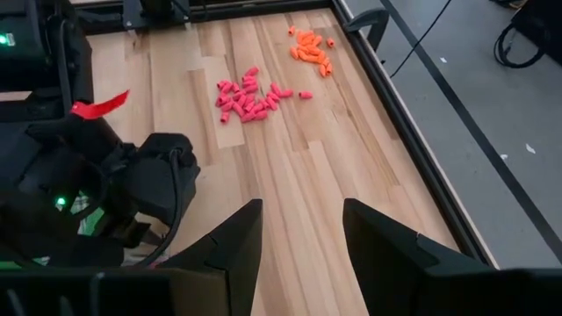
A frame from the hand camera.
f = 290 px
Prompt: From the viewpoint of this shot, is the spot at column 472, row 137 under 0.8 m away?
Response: No.

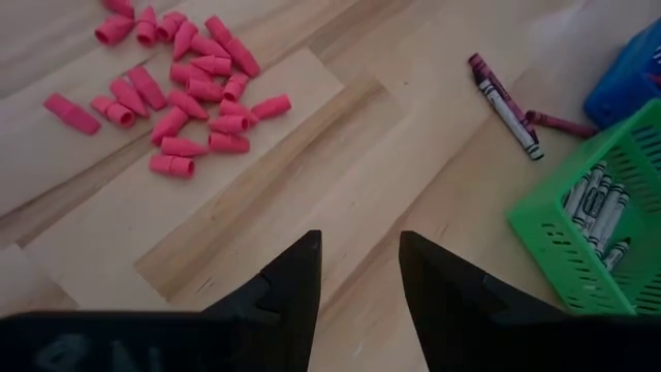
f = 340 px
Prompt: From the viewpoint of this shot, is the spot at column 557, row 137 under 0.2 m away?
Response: No.

